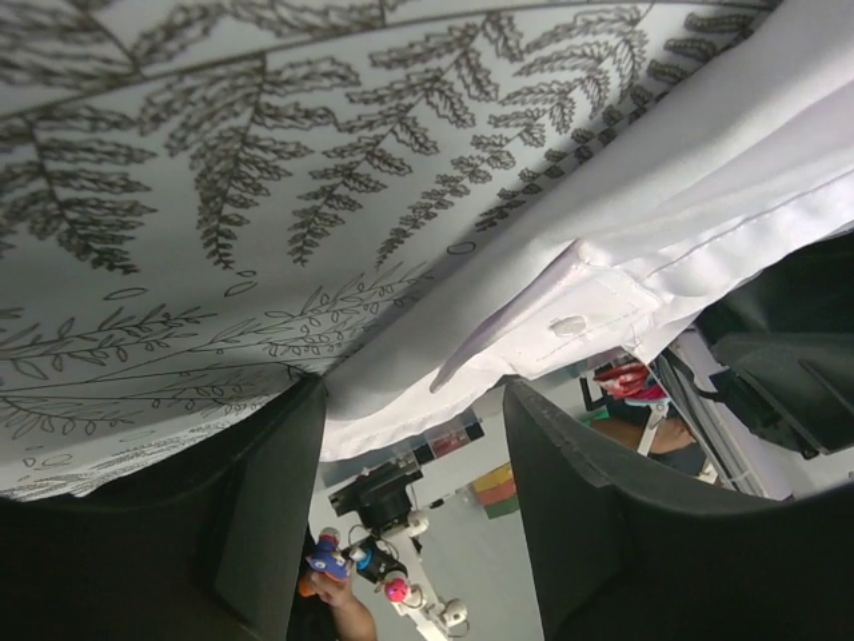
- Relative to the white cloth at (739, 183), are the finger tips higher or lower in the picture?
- In the picture, the finger tips appear lower than the white cloth at (739, 183).
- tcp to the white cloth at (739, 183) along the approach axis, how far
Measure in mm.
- The white cloth at (739, 183) is 8mm ahead.
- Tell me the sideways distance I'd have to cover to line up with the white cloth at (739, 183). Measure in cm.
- 6.7cm to the right, roughly.
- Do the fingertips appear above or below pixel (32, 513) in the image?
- The fingertips appear above pixel (32, 513) in the image.
